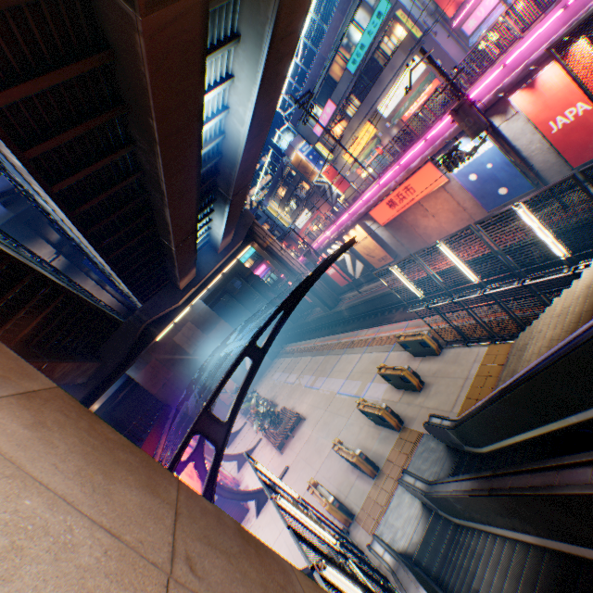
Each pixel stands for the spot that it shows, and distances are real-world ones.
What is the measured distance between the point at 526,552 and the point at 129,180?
1580 centimetres

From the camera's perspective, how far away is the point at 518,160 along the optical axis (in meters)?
13.8

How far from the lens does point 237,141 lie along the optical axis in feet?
52.5

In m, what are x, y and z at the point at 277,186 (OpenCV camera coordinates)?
(-3.30, -19.05, 51.44)

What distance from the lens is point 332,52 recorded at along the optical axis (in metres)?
27.2

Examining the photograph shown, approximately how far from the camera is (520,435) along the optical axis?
6422 mm

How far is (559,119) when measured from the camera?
1247 centimetres

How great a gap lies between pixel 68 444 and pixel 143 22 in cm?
835

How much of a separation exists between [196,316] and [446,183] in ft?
106

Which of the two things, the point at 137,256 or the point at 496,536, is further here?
the point at 137,256

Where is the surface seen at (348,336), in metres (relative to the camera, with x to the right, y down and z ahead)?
(4.38, 3.37, 24.81)

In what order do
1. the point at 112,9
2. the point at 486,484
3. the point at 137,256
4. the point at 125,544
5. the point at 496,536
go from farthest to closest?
the point at 137,256
the point at 112,9
the point at 496,536
the point at 486,484
the point at 125,544

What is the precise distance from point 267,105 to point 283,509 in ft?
53.1

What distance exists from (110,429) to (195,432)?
7.77 metres

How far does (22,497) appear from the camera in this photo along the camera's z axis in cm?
138

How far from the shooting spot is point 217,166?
1902 centimetres

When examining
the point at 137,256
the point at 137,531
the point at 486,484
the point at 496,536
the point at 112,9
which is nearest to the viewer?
the point at 137,531

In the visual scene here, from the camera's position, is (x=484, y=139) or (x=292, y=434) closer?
(x=484, y=139)

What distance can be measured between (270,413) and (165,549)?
19.8 m

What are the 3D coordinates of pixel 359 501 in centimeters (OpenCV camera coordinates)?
(238, 781, 1129)

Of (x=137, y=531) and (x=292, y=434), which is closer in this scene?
(x=137, y=531)

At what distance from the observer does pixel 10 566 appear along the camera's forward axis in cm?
107

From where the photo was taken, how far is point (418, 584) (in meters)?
5.22
